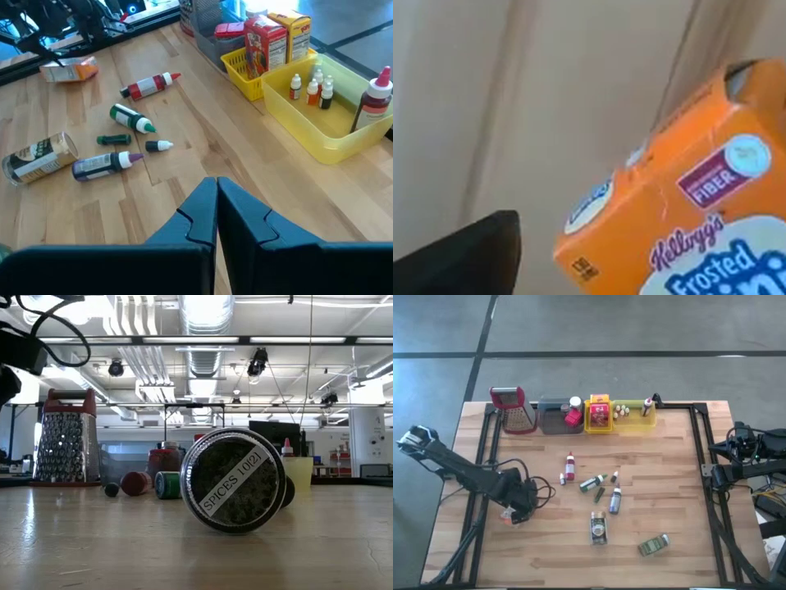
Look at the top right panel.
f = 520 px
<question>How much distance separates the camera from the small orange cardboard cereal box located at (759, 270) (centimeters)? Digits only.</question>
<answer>10.3</answer>
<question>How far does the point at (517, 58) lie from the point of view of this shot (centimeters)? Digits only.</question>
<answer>17.3</answer>
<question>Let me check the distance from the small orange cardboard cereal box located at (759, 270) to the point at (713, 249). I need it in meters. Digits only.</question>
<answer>0.010</answer>
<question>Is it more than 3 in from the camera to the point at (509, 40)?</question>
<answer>Yes.</answer>
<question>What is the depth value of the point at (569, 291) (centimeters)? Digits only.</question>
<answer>19.0</answer>
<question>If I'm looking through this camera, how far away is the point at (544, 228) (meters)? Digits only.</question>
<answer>0.187</answer>
